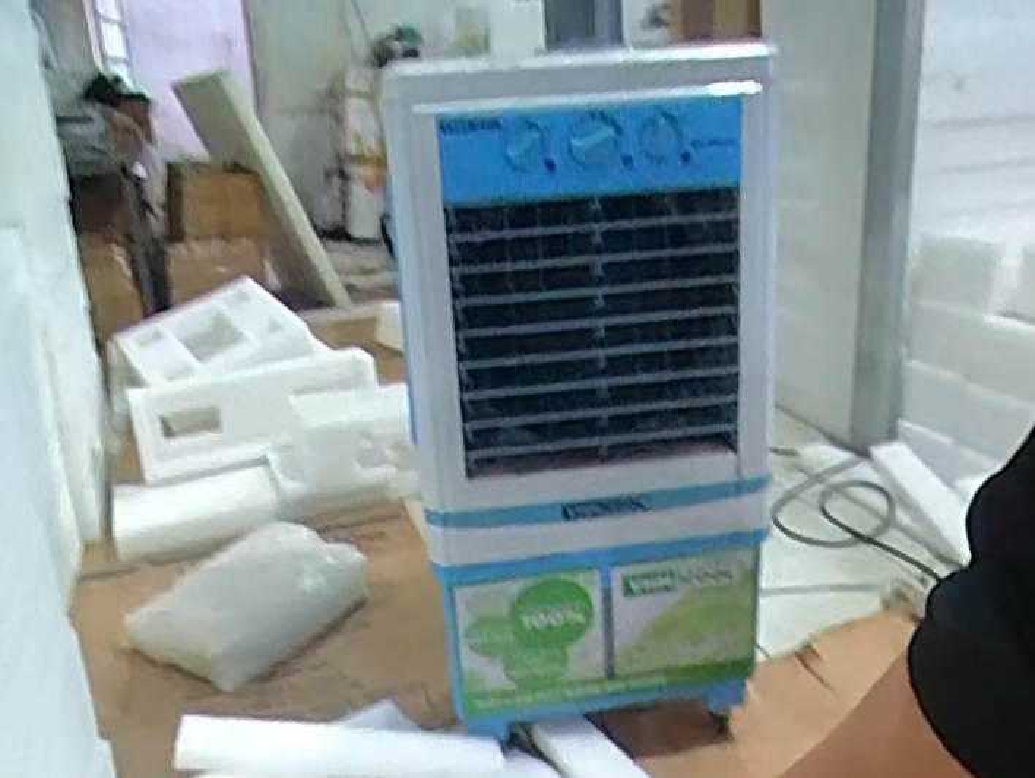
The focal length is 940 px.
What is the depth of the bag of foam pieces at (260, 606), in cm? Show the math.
Endpoints: (166, 665), (348, 544)
Real span ≈ 42.0 cm
Span in pixels = √((348 - 166)² + (665 - 544)²) = 219 px
Distance = focal length × real span / span in pixels = 940 × 42.0 / 219 = 180.3 cm
